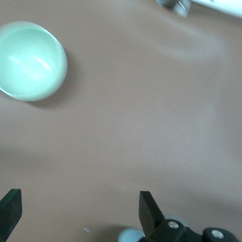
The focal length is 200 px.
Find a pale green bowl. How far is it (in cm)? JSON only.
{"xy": [25, 61], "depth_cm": 39.4}
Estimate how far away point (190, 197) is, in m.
0.42
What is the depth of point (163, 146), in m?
0.42
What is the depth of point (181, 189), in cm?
42.4
